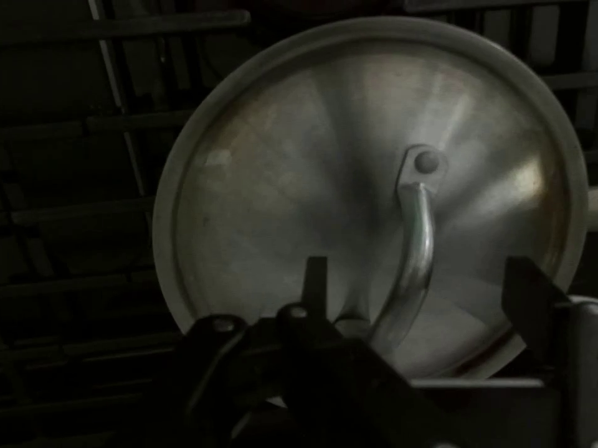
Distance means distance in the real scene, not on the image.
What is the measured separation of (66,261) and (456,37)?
0.289 meters

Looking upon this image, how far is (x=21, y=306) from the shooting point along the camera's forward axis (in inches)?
13.36

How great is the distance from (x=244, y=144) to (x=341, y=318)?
0.082 metres

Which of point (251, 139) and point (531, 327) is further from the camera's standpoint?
point (251, 139)

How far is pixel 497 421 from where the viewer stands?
0.083 metres

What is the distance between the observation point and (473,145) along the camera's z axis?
18.1 cm

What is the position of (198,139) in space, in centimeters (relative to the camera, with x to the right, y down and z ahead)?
(-3.9, -3.3, 18.4)

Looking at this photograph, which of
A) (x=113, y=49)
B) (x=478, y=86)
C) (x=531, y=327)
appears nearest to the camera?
(x=531, y=327)

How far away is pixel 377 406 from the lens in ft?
0.259

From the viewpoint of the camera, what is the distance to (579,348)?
3.69 inches

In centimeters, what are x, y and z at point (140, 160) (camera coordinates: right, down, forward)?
(-10.0, -4.0, 29.9)

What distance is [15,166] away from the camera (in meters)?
0.303

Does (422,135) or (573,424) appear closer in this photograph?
(573,424)

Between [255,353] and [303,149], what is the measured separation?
0.316ft

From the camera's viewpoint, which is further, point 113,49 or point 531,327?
point 113,49

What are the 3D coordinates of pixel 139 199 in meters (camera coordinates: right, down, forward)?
(-0.101, -0.016, 0.300)

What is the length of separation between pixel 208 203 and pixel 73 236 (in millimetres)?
169

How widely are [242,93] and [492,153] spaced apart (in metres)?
0.103

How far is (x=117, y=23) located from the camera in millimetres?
256

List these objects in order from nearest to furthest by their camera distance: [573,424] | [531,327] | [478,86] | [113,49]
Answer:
[573,424] → [531,327] → [478,86] → [113,49]

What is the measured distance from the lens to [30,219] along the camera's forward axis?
0.992 feet

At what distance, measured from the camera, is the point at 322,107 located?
18.0 centimetres

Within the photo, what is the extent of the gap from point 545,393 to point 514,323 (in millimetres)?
68
